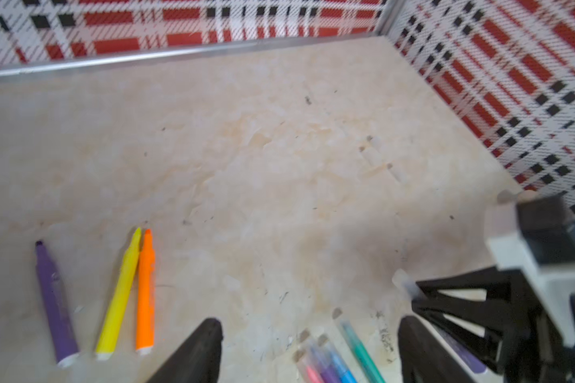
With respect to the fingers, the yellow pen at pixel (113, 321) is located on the left.
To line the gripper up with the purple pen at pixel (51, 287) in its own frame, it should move 0.249 m to the left and 0.118 m down.
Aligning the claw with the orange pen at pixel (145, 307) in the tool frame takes 0.167 m to the left and 0.147 m down.
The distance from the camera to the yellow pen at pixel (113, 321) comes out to 0.263 m.
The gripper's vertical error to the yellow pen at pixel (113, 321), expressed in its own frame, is 0.147 m down.
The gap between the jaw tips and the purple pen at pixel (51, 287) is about 0.303 m.
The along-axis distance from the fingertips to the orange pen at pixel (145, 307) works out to 0.129 m.
